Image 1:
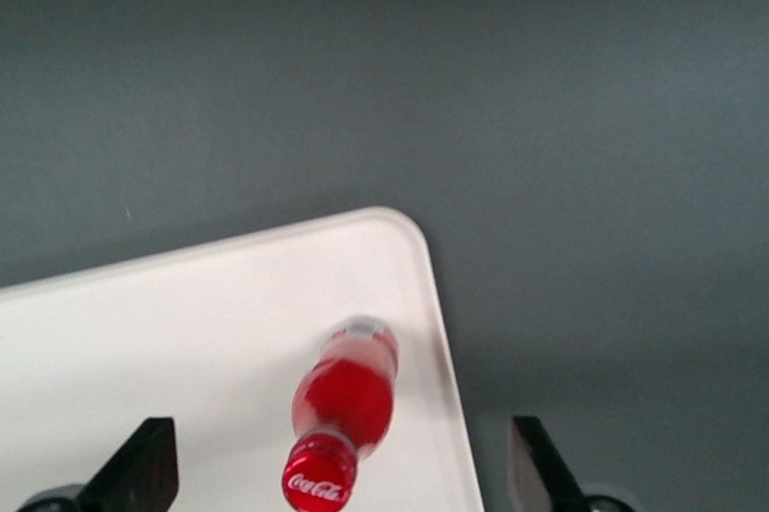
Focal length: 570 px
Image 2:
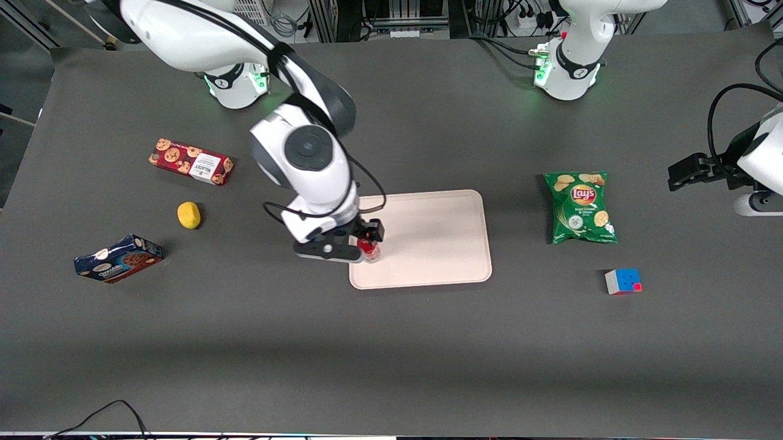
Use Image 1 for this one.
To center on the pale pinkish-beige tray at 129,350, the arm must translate left.
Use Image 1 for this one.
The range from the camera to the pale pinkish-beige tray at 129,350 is 35.9 cm.
